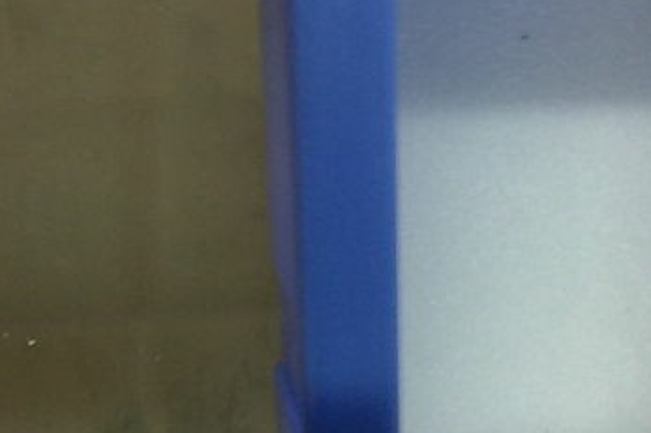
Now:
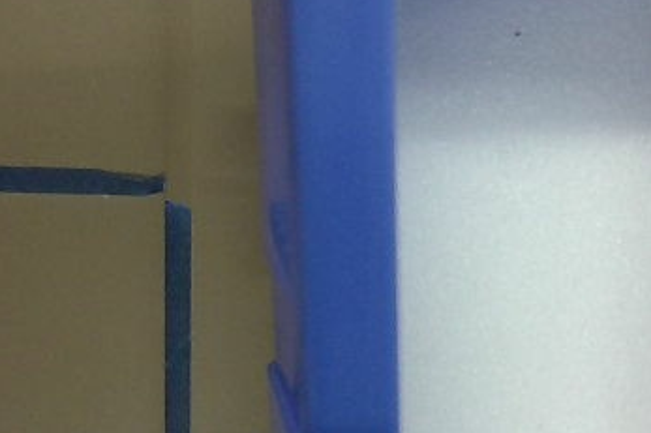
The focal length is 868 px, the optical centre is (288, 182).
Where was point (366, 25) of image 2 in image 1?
moved
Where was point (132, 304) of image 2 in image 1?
out of view
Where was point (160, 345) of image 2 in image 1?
out of view
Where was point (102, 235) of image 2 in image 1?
out of view
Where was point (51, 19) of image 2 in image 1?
out of view
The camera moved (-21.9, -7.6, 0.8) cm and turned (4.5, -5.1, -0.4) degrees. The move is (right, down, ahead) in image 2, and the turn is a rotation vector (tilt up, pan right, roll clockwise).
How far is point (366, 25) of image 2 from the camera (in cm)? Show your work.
In image 1: it moved, so can't triangulate
Depth by eye ~ 9.5 cm
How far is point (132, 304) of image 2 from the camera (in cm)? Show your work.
In image 1: out of view, so can't triangulate
Depth by eye ~ 33.8 cm
